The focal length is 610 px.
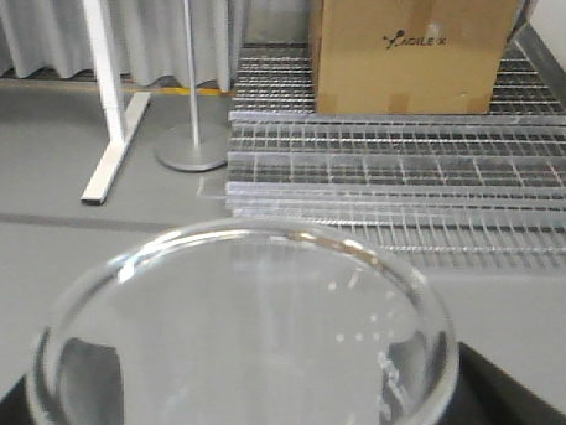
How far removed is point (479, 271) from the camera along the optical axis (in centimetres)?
161.4

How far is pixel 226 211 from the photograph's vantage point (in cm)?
171.9

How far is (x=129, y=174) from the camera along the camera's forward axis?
6.312 ft

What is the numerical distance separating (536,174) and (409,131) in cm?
36.8

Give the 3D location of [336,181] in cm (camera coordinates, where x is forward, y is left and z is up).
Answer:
(170.1, -14.7, 8.6)

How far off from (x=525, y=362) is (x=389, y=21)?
2.992ft

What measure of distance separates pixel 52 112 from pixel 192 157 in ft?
2.100

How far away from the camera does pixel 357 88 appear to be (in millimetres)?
1756

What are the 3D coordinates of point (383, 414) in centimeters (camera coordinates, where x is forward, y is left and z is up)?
(11.9, -1.9, -3.9)

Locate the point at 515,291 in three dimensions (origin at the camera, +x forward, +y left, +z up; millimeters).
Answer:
(1564, -582, -199)

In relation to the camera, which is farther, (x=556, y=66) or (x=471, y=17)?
(x=556, y=66)

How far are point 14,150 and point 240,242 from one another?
2085mm

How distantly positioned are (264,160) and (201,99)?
0.697 m

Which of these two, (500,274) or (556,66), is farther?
(556,66)

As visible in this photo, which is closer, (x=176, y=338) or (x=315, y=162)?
(x=176, y=338)

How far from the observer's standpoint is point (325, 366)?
14.5 cm

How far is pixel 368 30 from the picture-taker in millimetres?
1654

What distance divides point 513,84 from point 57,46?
1618 mm

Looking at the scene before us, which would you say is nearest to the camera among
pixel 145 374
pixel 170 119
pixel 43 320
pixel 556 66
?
pixel 145 374

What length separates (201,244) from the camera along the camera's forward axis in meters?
0.140

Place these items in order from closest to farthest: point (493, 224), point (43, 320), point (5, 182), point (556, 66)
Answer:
1. point (43, 320)
2. point (493, 224)
3. point (5, 182)
4. point (556, 66)

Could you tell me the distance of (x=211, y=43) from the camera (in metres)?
2.296

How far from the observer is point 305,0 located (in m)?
2.297
